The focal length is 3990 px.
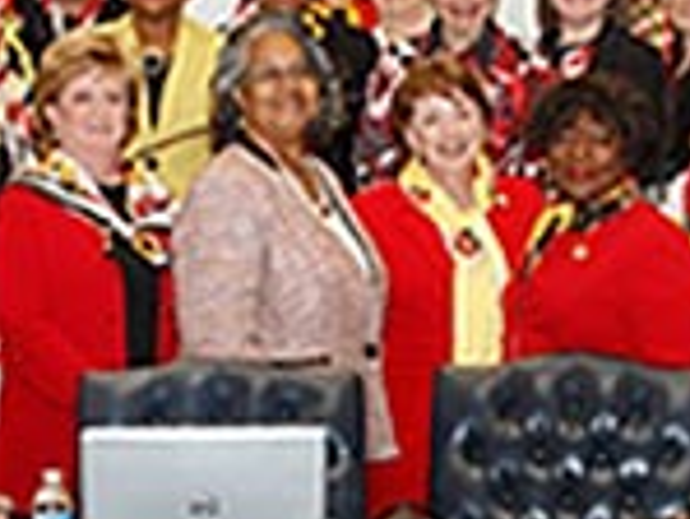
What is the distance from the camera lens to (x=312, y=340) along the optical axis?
8213 mm

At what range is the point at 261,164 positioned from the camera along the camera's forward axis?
839cm

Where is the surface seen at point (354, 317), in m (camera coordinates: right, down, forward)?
(0.02, 0.12, 8.30)

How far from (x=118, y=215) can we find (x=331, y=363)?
0.64 m

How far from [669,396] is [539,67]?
7.47 ft

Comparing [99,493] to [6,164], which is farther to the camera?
[6,164]

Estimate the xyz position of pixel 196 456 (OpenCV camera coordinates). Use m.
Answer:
(-0.24, 0.31, 6.38)

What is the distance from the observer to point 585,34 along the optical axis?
956cm

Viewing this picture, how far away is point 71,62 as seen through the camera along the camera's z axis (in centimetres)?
853

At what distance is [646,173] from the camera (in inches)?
351

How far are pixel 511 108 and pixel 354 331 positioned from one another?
53.7 inches

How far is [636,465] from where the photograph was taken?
24.4 ft

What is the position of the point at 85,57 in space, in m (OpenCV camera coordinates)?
(-0.55, -0.43, 8.50)

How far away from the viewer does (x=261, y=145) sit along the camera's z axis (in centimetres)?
849

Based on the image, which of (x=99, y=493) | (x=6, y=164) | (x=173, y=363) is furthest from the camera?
(x=6, y=164)

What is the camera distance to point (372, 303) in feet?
27.5

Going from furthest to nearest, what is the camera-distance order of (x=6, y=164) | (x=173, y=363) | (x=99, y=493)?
(x=6, y=164)
(x=173, y=363)
(x=99, y=493)

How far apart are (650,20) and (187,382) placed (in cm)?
256

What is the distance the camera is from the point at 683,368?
26.0ft

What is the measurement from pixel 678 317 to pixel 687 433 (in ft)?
3.31

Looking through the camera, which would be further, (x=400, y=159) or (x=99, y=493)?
(x=400, y=159)

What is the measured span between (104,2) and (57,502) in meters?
3.32
